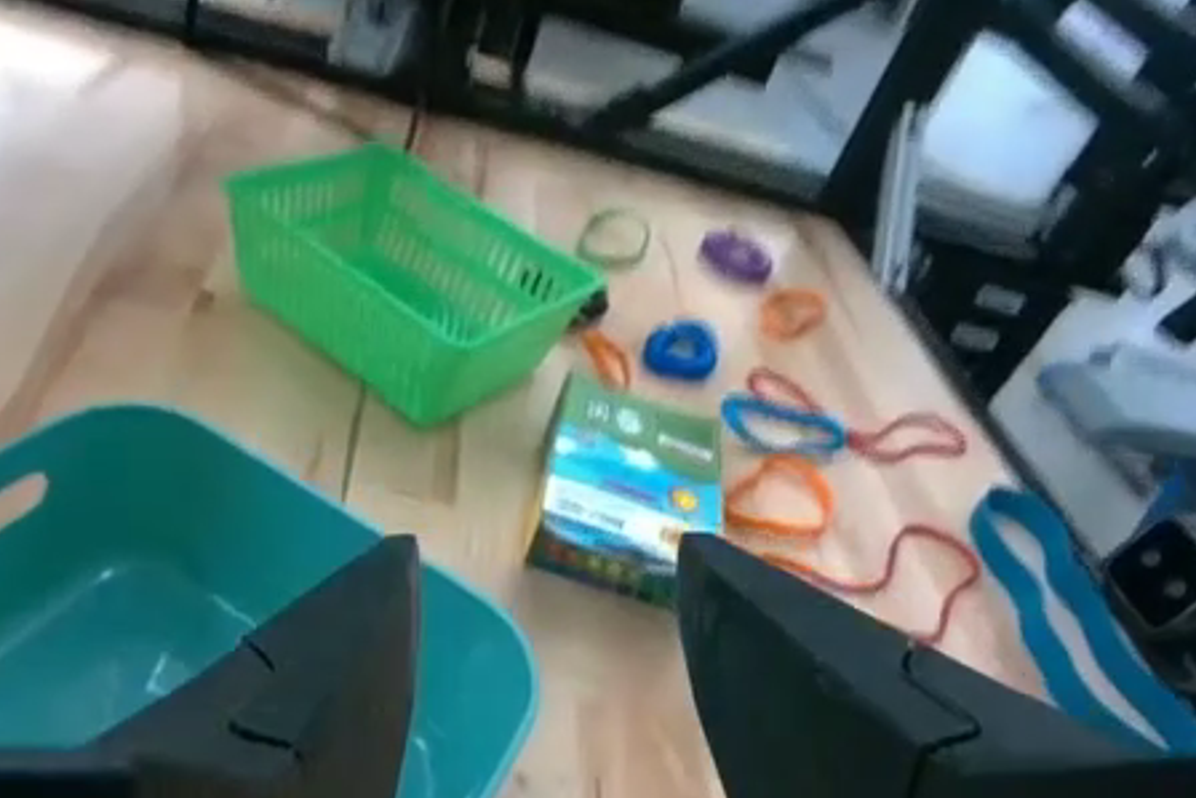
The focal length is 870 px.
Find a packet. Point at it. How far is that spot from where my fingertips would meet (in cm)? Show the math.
Where the fingertips would meet: at (557, 565), depth ≈ 11.0 cm
Packet: at (631, 471), depth ≈ 34.3 cm
Ahead = object depth − fingertip depth = 34.3 − 11.0 = 23.3 cm
Right of the fingertips ≈ 5.1 cm
Down from the fingertips ≈ 0.3 cm
Total distance = √(ahead² + right² + down²) = √(23.3² + 5.1² + 0.3²) = 23.9 cm
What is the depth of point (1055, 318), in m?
0.786
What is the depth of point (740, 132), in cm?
81.2
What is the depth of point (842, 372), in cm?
52.2
